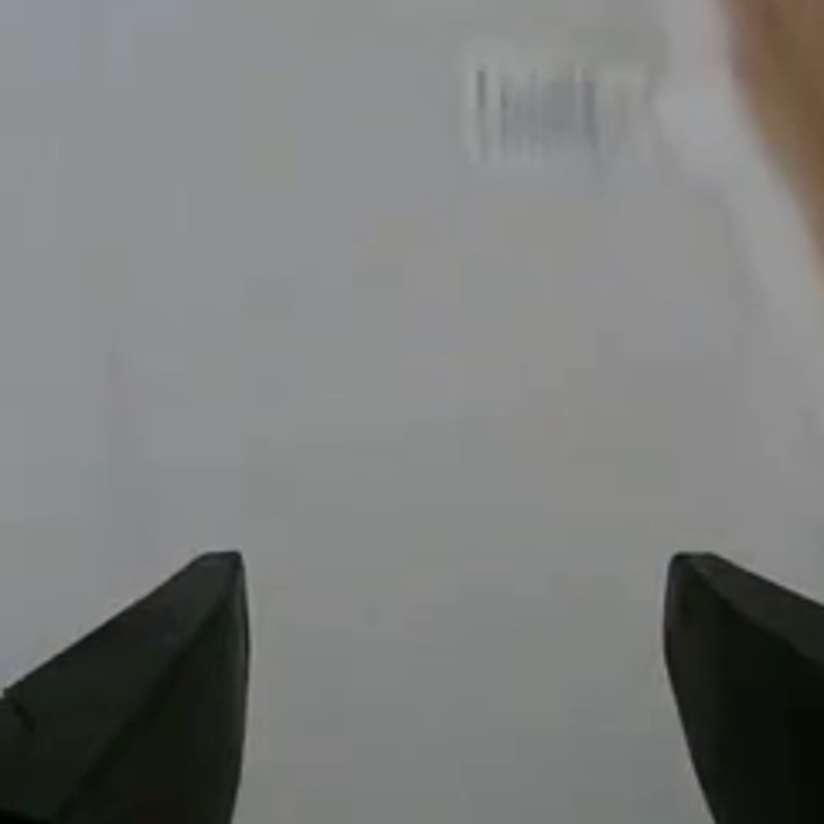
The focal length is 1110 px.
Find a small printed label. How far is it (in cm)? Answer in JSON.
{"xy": [549, 110], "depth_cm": 20.8}
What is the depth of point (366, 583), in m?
0.161
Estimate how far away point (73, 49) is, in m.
0.191
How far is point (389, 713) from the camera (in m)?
0.154
